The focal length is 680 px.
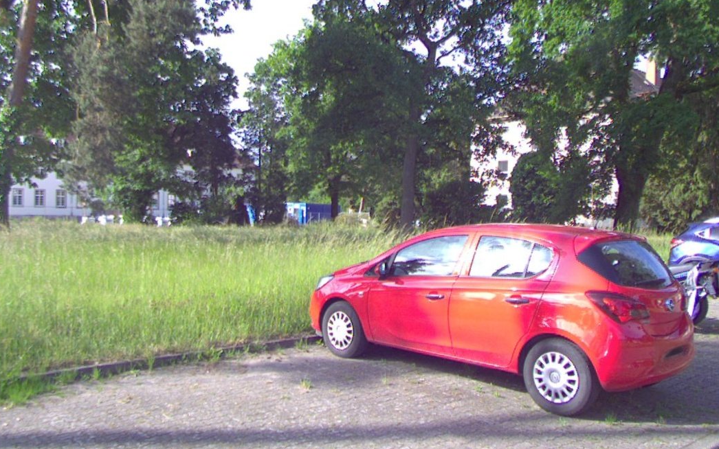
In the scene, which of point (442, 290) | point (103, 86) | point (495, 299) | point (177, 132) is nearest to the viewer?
point (495, 299)

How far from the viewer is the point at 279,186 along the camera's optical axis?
52.0 meters

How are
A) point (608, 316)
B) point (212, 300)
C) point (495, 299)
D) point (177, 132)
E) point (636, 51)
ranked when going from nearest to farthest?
1. point (608, 316)
2. point (495, 299)
3. point (212, 300)
4. point (636, 51)
5. point (177, 132)

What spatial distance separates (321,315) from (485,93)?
23261mm

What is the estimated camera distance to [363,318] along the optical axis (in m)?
7.15

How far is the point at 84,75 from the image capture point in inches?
803

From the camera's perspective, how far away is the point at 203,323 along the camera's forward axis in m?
7.65

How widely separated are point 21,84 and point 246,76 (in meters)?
27.7

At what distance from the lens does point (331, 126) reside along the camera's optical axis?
102 ft

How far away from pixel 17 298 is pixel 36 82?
68.4 ft

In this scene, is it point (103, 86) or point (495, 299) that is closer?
point (495, 299)

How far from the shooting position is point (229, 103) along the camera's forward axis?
54.8 m

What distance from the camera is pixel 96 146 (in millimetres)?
21153

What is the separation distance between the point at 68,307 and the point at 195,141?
46539 mm

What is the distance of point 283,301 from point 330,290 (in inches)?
41.9

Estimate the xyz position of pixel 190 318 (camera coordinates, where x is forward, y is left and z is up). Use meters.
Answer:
(7.69, 1.95, -1.03)

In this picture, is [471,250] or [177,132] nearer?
[471,250]

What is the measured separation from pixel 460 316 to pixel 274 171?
48.6m

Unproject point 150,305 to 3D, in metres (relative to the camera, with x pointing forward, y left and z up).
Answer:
(7.78, 2.45, -0.92)

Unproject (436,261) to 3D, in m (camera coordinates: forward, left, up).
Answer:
(7.08, -0.77, -0.36)

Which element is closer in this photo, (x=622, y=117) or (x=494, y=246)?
(x=494, y=246)

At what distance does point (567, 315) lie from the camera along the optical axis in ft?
18.5

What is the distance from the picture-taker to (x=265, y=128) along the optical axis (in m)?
59.4
